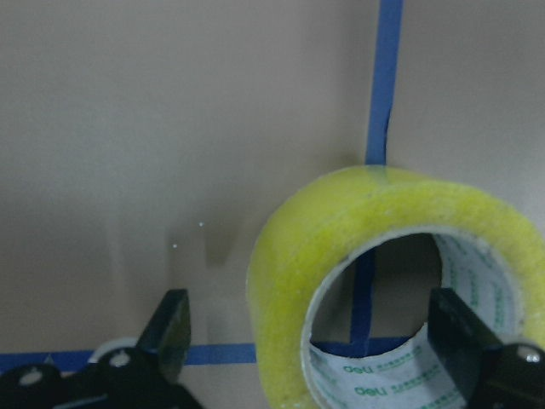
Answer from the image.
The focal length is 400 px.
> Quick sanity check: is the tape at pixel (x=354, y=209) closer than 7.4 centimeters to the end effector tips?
yes
